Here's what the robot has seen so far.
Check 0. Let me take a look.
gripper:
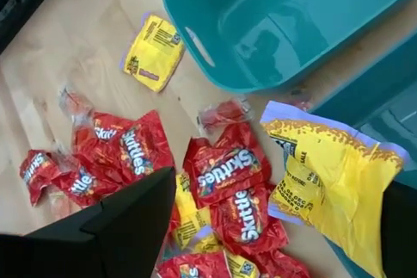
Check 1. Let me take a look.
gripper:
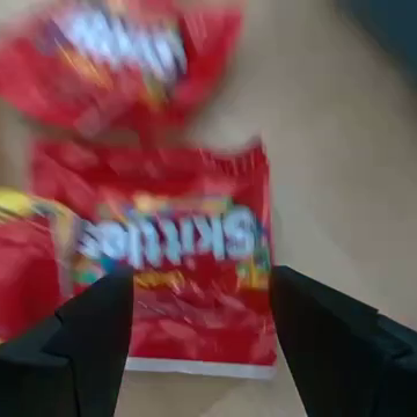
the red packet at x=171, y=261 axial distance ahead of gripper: 9 millimetres
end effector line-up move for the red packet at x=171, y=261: 9 millimetres left / 0 millimetres up
